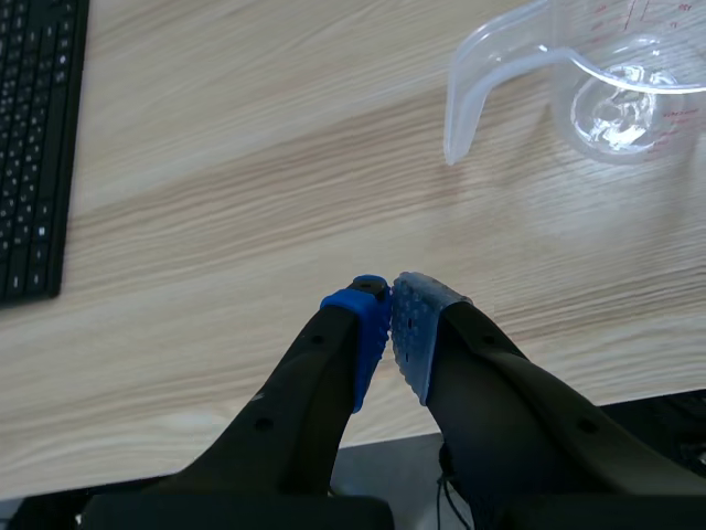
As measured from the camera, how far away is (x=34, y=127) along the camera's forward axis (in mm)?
371

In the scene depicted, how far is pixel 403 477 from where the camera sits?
2.927ft

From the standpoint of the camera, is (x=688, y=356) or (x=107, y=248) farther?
(x=107, y=248)

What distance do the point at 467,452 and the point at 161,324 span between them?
10.27 inches

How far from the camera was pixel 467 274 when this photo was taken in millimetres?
239

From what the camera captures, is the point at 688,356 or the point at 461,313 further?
the point at 688,356

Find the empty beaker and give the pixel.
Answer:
(618, 83)

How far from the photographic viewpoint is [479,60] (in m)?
0.185

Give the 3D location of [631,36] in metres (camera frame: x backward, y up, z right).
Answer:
(-0.242, 0.134, 0.155)

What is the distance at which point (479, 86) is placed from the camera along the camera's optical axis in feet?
0.587

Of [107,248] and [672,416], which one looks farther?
[672,416]

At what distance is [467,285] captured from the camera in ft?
0.778

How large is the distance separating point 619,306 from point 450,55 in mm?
182

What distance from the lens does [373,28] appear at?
301mm

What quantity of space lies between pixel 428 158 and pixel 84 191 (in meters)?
0.280

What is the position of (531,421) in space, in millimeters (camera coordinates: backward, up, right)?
(-66, -23, 27)

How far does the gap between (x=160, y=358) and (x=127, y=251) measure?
8.9 centimetres

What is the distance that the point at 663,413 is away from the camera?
0.370m
